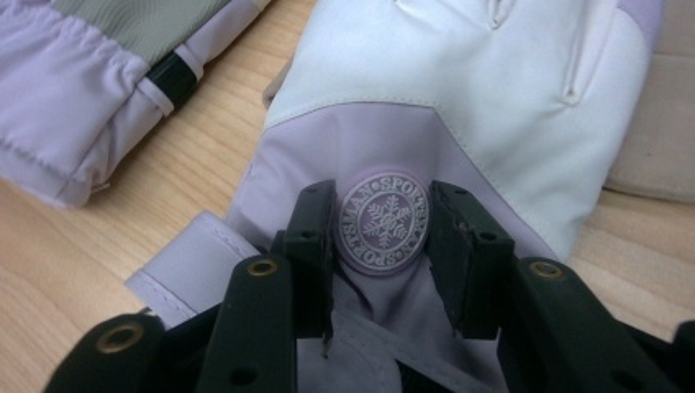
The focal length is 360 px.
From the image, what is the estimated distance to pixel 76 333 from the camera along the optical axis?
0.128 meters

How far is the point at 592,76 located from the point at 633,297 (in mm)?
69

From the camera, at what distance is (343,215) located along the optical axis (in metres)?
0.097

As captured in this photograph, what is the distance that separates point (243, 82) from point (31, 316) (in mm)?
124

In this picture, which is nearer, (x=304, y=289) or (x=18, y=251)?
(x=304, y=289)

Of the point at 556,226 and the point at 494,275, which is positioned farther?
the point at 556,226

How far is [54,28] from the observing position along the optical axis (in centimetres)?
13.8

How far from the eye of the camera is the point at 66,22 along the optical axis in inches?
5.48

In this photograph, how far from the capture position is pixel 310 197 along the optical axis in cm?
9.3

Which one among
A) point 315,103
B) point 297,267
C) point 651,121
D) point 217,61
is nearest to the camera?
point 297,267

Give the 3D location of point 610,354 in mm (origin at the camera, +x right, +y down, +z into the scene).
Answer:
(36, 22, 49)

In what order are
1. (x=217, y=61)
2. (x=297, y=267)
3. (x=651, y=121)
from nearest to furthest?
(x=297, y=267) → (x=651, y=121) → (x=217, y=61)

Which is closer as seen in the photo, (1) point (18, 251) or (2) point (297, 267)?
(2) point (297, 267)

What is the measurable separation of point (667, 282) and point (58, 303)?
21.0 cm

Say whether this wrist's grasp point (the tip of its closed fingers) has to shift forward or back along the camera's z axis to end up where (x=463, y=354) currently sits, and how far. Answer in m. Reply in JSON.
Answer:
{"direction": "back", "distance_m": 0.018}

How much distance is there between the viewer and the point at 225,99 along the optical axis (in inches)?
6.29

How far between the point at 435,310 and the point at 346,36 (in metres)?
0.079

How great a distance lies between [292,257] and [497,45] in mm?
88

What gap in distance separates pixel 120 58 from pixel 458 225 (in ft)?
0.452

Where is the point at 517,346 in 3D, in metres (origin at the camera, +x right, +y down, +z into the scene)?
(0.033, 0.028, 0.068)

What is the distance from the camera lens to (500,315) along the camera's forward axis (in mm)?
76

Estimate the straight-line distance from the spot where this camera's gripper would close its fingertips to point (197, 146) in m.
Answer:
0.088

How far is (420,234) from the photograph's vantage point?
101mm

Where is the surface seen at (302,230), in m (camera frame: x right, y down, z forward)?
(-0.009, 0.007, 0.076)

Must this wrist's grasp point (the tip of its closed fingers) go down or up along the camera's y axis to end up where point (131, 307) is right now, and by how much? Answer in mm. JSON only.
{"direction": "down", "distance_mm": 32}

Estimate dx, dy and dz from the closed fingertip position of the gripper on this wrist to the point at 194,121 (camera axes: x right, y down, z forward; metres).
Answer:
(-0.076, -0.042, 0.045)

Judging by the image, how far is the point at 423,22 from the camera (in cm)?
10.7
